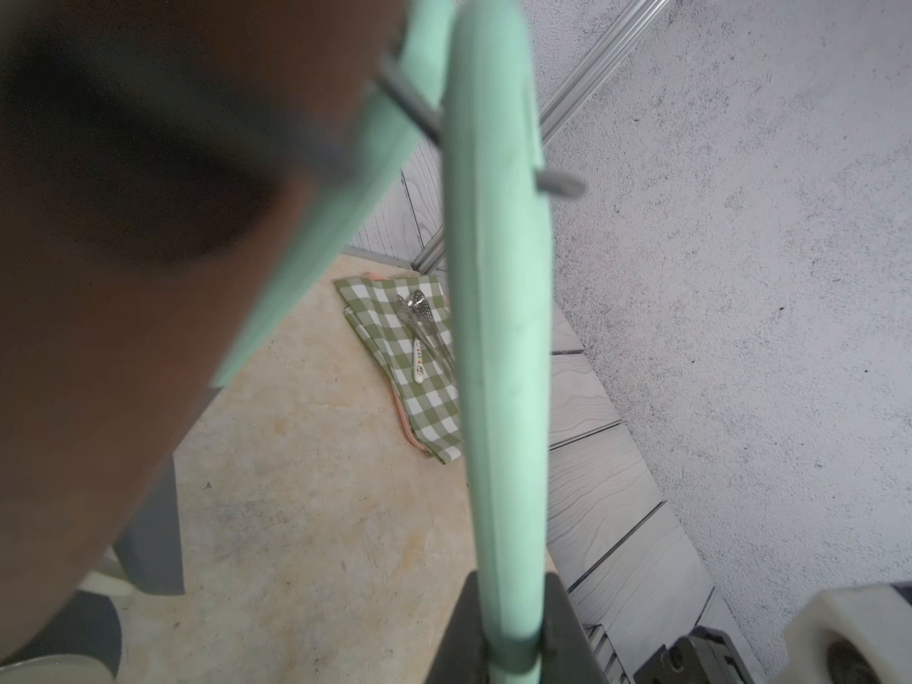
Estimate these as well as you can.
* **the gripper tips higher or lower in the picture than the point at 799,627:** higher
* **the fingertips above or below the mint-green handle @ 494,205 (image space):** below
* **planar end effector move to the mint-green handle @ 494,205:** left: 0.001 m; up: 0.083 m
